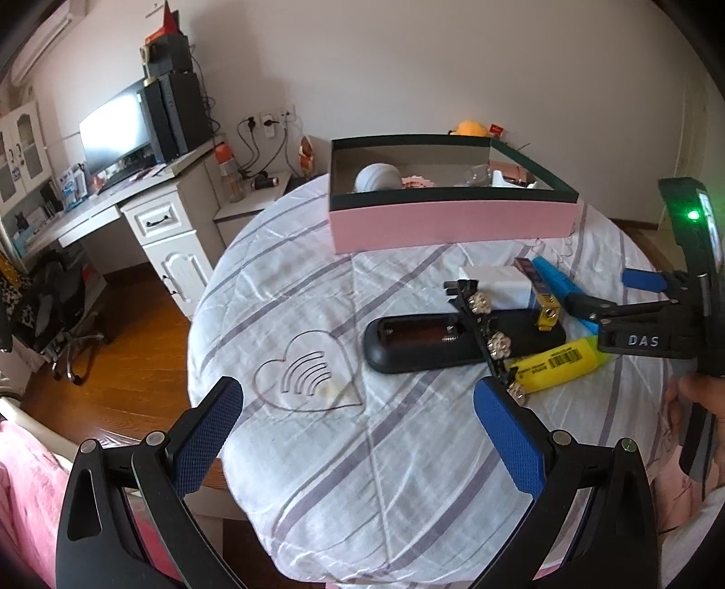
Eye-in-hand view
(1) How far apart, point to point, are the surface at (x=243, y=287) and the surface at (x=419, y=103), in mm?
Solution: 1300 mm.
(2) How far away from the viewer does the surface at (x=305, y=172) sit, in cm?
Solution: 119.4 cm.
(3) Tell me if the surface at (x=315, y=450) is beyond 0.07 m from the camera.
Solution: Yep.
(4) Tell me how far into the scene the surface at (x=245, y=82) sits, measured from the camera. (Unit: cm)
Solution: 91.9 cm.
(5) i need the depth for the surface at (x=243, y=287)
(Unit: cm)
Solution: 23.3 cm.
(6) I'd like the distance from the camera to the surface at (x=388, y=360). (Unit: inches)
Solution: 6.3 in.
